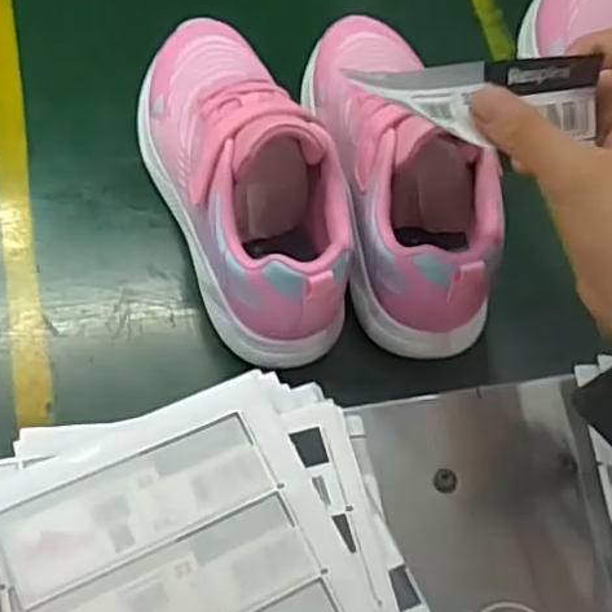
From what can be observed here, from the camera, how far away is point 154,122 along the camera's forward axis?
0.462 metres

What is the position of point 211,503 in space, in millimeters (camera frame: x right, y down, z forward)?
(-45, 93, 357)

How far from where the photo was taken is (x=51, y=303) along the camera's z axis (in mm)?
432

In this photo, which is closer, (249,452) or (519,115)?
(519,115)

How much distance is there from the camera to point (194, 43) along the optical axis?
1.547 ft

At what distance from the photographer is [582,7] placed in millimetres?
535

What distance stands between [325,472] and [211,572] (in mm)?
73

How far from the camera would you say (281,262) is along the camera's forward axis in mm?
369

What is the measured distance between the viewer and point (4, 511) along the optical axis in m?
0.327

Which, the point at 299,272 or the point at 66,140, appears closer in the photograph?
the point at 299,272

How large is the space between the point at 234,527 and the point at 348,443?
0.231 feet

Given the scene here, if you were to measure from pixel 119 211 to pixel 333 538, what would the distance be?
0.231 metres

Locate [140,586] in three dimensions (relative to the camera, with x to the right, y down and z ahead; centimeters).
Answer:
(-7.4, 12.4, 33.1)

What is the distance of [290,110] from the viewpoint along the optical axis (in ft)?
1.324

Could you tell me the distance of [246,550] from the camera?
35.1 cm

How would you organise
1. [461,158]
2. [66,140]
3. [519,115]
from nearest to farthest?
[519,115], [461,158], [66,140]

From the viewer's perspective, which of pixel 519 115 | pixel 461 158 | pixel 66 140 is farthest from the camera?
pixel 66 140

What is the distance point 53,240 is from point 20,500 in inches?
6.87

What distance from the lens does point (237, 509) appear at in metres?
0.359

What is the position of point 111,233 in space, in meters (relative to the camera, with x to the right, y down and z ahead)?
(-0.118, -0.044, 0.454)

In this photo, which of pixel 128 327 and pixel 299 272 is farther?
pixel 128 327

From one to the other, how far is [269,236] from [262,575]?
0.610ft

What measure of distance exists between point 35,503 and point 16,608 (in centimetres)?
4.4
